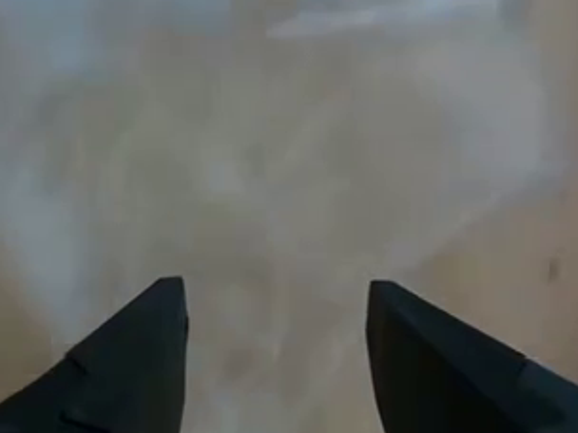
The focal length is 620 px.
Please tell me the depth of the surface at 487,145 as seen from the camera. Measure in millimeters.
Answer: approximately 222 mm
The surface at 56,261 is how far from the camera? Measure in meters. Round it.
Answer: approximately 0.15 m
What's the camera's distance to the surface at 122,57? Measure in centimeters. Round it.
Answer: approximately 16 cm
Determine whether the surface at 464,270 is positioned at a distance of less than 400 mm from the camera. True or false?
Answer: true
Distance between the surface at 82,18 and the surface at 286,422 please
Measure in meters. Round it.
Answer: approximately 0.12 m
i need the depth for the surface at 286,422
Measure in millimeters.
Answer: approximately 167 mm
